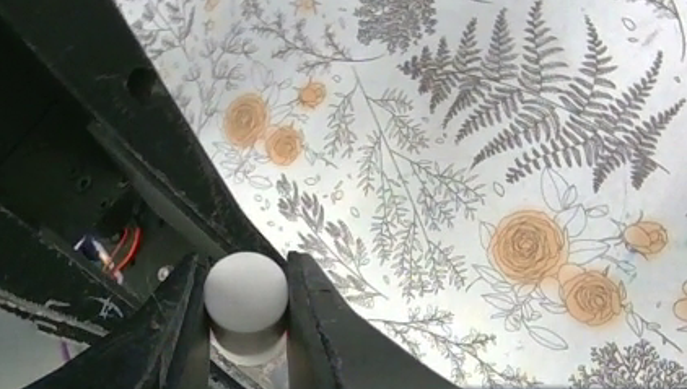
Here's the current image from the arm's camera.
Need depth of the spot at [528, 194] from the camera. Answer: 0.400 m.
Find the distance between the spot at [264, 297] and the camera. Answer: 0.126 m.
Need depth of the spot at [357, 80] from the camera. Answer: 0.463 m.
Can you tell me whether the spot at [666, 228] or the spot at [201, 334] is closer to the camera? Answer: The spot at [201, 334].
